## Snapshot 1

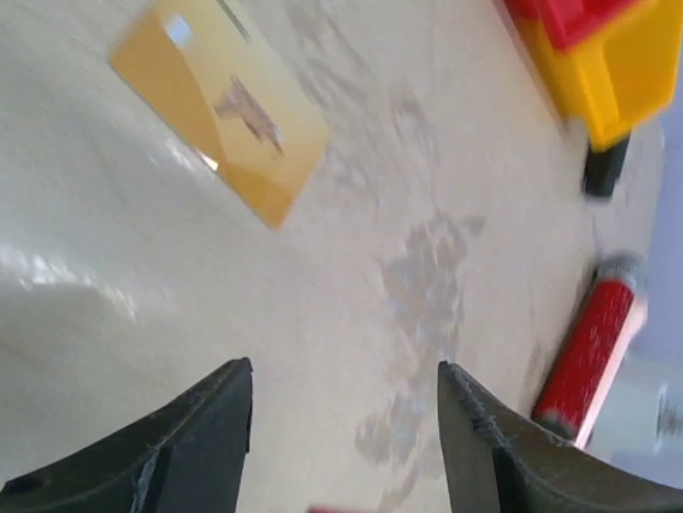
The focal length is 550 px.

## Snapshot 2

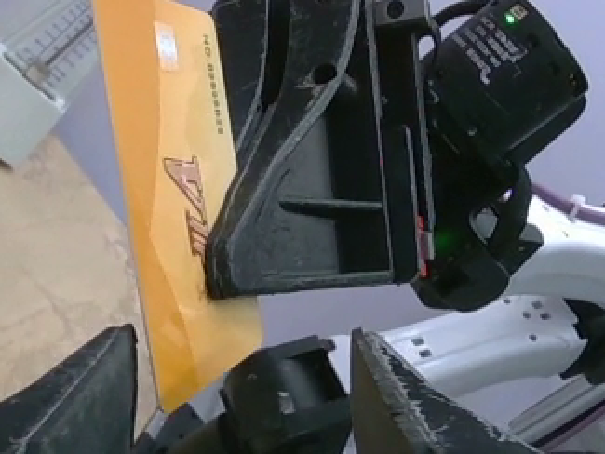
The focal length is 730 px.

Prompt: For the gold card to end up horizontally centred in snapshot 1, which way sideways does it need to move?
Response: Right

